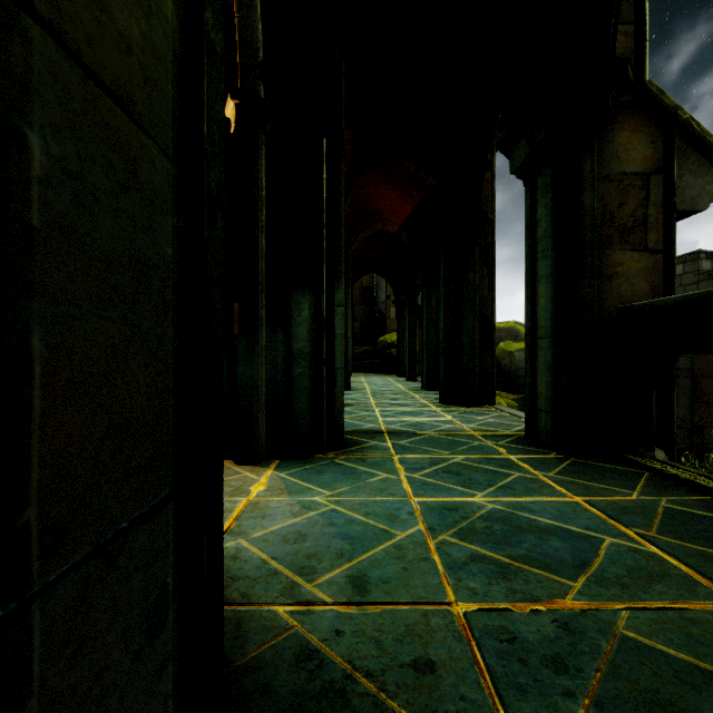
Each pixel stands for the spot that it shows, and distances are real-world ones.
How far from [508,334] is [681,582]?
16.4 m

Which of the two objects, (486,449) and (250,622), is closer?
(250,622)

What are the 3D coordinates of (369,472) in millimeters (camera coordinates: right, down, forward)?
(97, 886, 2713)

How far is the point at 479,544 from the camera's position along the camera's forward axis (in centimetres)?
168

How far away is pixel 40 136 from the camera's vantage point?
16.5 inches

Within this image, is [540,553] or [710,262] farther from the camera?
[710,262]

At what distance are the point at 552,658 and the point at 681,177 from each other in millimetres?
3940

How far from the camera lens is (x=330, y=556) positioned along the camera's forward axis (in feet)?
5.14

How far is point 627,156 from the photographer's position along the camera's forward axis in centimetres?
316

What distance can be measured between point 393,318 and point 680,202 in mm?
18064

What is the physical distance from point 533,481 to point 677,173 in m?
3.01

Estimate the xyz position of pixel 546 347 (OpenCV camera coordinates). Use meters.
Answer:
(1.86, -0.09, 3.49)

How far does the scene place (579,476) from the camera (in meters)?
2.64

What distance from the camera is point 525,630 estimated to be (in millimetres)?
1162

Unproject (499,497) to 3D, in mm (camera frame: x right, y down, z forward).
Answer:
(900, 886, 2240)

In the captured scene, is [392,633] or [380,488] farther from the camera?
[380,488]

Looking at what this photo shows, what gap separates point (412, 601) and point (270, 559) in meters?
0.63

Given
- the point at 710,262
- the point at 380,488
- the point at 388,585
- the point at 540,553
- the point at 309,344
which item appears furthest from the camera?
the point at 710,262

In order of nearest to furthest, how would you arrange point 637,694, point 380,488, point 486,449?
point 637,694 → point 380,488 → point 486,449

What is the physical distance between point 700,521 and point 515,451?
148 centimetres

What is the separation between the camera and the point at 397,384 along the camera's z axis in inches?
438

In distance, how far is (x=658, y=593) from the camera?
133 cm

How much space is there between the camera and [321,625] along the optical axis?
117 cm
